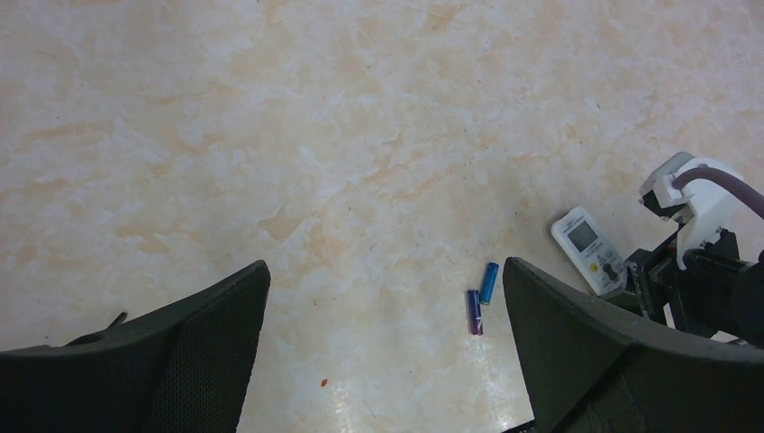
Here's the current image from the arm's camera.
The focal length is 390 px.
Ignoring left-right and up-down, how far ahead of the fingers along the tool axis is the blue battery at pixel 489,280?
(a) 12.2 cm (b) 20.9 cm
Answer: a
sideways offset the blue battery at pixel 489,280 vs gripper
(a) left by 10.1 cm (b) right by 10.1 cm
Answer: b
